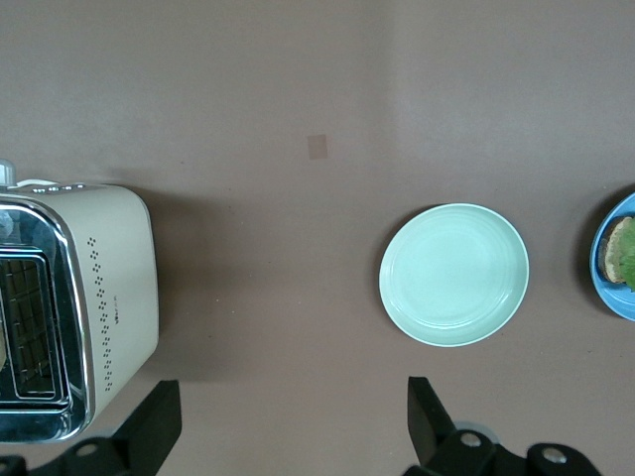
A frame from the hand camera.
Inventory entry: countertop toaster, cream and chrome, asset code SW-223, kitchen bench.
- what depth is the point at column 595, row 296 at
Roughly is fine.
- Approx. 21 inches.
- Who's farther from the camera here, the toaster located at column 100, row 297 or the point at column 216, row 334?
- The point at column 216, row 334.
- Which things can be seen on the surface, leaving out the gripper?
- Toaster, two plates, bread, green leaf
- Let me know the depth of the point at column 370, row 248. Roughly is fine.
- Approx. 21 inches.
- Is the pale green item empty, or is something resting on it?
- Empty
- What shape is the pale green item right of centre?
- It is round.
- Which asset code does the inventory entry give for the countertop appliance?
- The asset code is SW-223.
